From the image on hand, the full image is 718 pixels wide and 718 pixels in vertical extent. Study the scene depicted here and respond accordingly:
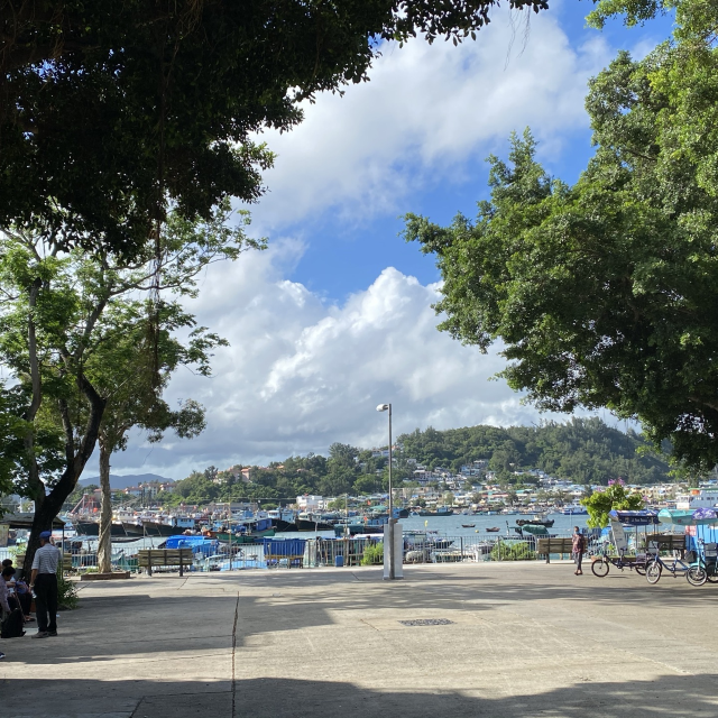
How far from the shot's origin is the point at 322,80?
791 cm

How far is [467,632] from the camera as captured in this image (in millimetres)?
11695

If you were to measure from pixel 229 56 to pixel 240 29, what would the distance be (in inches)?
10.7

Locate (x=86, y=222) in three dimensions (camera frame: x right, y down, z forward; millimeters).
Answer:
(-3102, -1554, 8844)

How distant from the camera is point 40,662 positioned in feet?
33.1

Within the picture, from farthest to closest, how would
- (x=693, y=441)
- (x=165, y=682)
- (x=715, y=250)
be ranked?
(x=693, y=441) → (x=715, y=250) → (x=165, y=682)

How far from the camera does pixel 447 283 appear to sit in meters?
21.9

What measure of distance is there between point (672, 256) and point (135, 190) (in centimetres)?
1195

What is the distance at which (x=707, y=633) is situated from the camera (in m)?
11.5

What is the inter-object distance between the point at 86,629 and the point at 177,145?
934cm

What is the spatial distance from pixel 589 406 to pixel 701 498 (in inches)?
1633

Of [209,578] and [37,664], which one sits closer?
[37,664]

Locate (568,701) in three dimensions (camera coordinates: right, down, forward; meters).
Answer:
(1.94, 3.18, 7.20)

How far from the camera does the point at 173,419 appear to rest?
30922mm

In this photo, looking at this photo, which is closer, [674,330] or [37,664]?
[37,664]

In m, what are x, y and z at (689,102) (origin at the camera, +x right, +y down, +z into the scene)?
(6.35, -4.92, 14.90)

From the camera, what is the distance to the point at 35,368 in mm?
19406

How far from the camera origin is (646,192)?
18125 millimetres

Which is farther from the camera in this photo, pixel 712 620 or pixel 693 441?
pixel 693 441

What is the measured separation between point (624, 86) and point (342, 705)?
57.2ft

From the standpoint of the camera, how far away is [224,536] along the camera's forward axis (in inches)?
2955

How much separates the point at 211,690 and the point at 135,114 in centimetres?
585

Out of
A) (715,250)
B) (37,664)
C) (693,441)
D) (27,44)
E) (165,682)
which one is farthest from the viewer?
(693,441)
